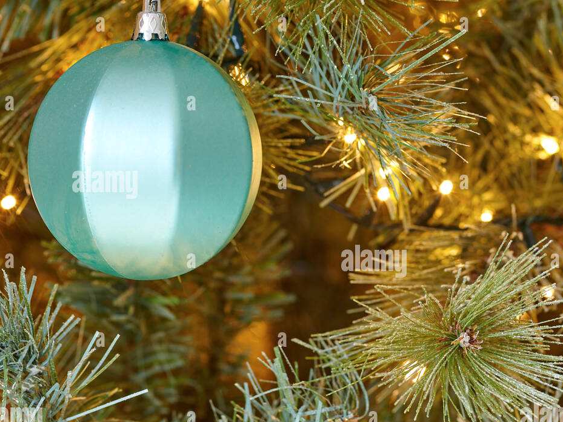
how far is it the teal christmas ornament ball near 144,159 to the surface at 393,265
Give it in mm. Roughly is fine. 138 millimeters
What's the camera depth reading for the teal christmas ornament ball near 144,159? Give it in mm. Roughly is fine. 295 millimeters
Where along the depth axis is the surface at 393,265, counting from the camera? Give it in mm. Roughly is fine. 398 millimeters
